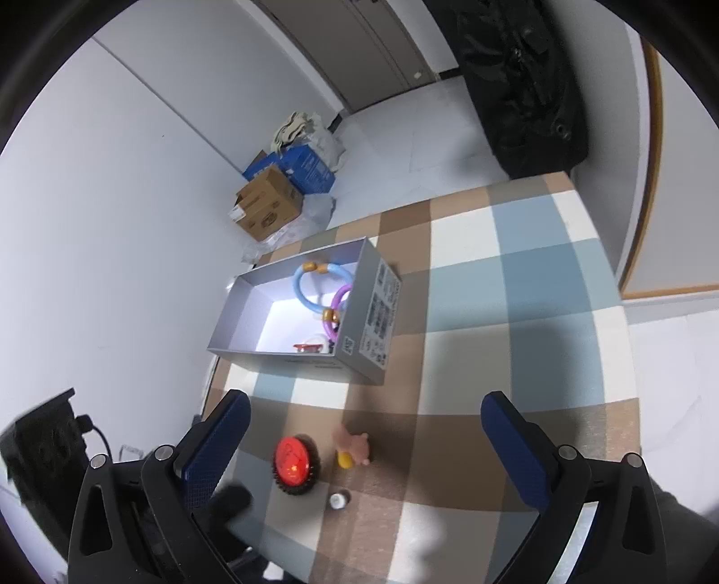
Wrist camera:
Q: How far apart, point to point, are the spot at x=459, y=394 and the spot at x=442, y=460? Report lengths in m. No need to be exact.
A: 0.05 m
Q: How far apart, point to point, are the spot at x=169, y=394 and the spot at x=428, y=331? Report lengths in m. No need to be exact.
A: 1.05 m
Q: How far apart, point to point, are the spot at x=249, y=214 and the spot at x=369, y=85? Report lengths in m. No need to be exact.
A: 1.73 m
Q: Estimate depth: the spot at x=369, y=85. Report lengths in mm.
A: 1754 mm
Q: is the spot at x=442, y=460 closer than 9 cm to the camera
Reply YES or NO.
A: NO
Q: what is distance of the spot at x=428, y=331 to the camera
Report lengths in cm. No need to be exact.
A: 21 cm
